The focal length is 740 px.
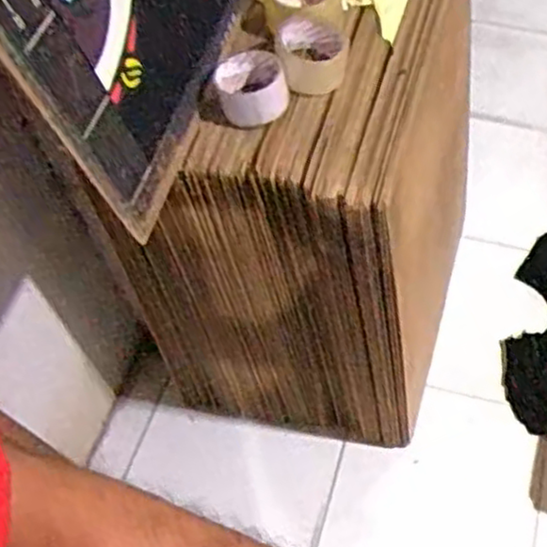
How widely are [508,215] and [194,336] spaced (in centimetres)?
86.1

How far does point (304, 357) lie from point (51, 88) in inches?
28.58

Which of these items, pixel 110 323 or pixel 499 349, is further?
pixel 499 349

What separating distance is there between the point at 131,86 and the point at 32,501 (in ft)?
1.599

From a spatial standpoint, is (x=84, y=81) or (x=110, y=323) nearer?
(x=84, y=81)

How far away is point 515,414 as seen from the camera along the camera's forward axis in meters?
1.499

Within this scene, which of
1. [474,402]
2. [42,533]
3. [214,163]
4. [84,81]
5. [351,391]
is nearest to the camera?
[42,533]

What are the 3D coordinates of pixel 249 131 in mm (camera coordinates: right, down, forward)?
(-28, -175, 912)

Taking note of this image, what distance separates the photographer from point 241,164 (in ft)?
2.896

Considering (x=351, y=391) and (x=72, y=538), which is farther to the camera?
(x=351, y=391)

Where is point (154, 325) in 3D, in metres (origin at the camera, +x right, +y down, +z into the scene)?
(-0.210, 0.092, 1.383)

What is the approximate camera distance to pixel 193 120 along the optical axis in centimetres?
90.7

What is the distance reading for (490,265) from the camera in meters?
1.673

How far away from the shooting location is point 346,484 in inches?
58.74

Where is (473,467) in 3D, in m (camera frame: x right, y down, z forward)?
(0.402, 0.391, 1.456)

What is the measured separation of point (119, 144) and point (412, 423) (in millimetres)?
926

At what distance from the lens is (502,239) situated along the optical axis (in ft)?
5.639

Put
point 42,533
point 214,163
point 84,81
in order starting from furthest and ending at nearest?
1. point 214,163
2. point 84,81
3. point 42,533

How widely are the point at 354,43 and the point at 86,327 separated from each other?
2.410 ft

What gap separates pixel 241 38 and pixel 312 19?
4.17 inches

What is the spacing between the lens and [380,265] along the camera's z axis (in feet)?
3.140

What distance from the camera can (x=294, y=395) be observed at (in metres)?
1.425

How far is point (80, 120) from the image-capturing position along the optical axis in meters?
0.720
